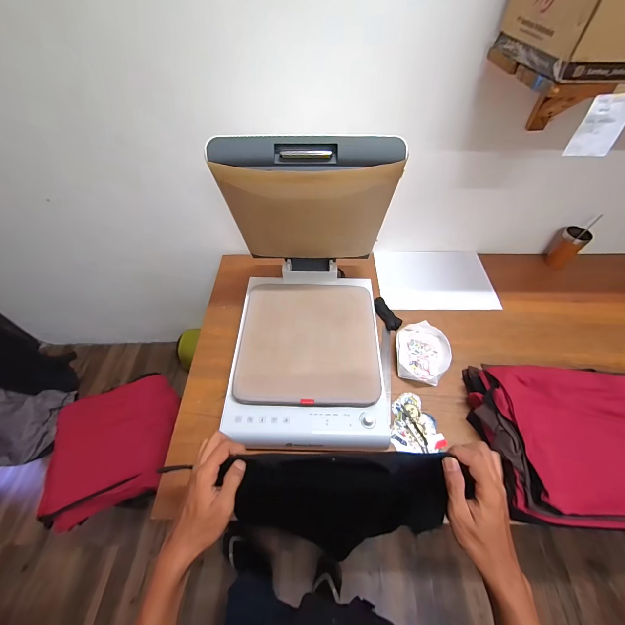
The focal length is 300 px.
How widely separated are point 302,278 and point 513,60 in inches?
28.36

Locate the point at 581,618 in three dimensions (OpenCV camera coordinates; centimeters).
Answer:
(105.7, 120.5, 117.0)

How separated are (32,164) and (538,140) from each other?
2.12 metres

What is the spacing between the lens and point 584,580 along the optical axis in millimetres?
1221

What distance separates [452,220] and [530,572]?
5.033ft

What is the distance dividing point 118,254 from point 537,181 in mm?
2156

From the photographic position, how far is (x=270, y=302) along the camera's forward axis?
95.5 centimetres

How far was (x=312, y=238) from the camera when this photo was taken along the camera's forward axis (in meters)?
0.91

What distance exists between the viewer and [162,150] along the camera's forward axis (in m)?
1.63

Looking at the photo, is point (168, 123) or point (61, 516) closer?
point (61, 516)

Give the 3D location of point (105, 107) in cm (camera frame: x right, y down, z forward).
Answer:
(-97.8, -96.9, 140.3)

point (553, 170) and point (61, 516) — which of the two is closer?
point (61, 516)

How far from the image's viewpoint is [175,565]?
34.9cm

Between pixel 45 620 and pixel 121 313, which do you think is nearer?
pixel 45 620

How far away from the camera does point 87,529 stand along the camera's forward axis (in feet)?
4.25

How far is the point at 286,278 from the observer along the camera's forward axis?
1015 millimetres

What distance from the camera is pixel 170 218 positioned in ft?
5.87

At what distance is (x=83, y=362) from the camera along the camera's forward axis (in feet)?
5.90

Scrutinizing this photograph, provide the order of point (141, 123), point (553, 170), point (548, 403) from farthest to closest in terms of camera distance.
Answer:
point (141, 123) → point (553, 170) → point (548, 403)

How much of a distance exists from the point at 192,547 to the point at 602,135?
951 millimetres

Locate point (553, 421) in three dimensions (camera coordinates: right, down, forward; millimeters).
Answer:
(578, 261, 712)

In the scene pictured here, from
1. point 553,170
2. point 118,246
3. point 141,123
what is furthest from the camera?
point 118,246

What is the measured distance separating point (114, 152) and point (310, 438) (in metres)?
1.72
